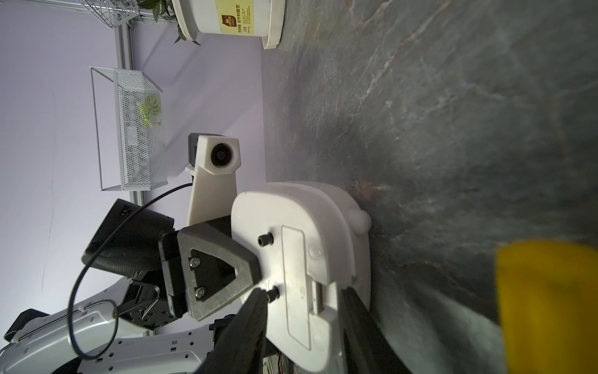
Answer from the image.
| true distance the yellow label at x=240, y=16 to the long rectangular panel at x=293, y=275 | 341 mm |
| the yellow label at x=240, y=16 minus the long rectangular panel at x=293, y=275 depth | 196 mm |
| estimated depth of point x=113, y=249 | 193 mm |
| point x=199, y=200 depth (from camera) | 175 mm |
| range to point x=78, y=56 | 570 mm |
